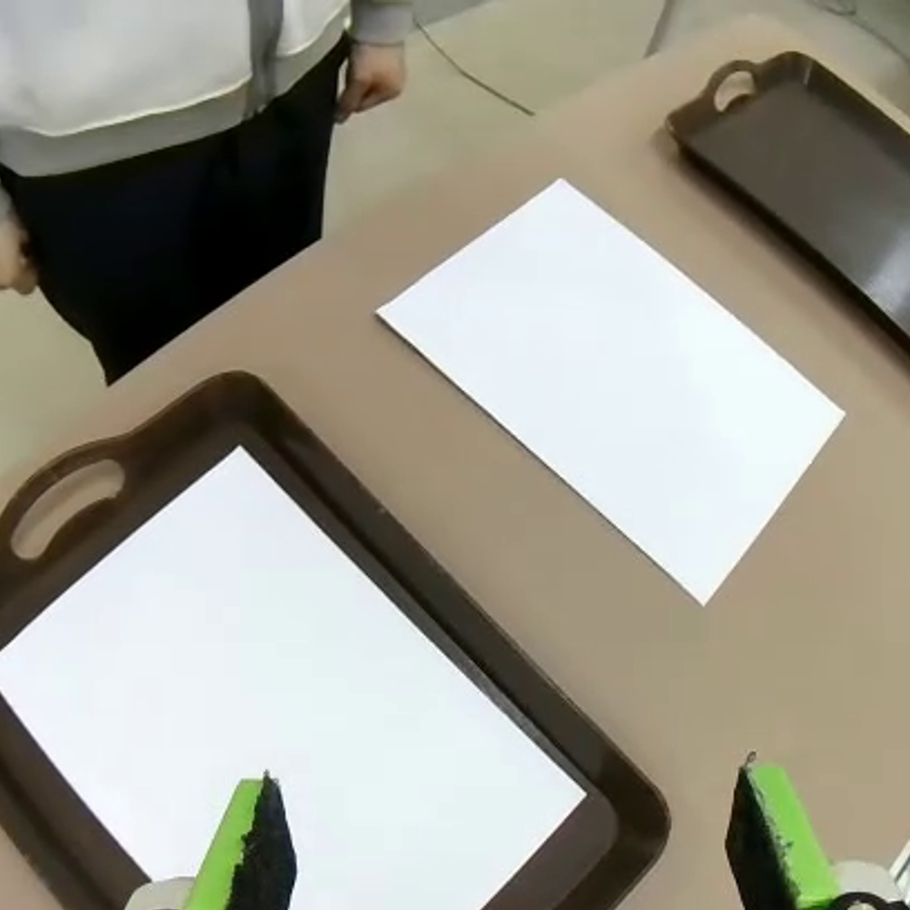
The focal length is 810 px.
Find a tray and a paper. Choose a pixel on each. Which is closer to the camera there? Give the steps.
Tray: at (786, 134), depth ~ 69.0 cm
Paper: at (572, 333), depth ~ 56.2 cm
Depths: 56.2 < 69.0
Answer: paper
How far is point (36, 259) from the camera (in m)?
0.64
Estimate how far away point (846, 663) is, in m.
0.51
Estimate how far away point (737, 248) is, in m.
0.62
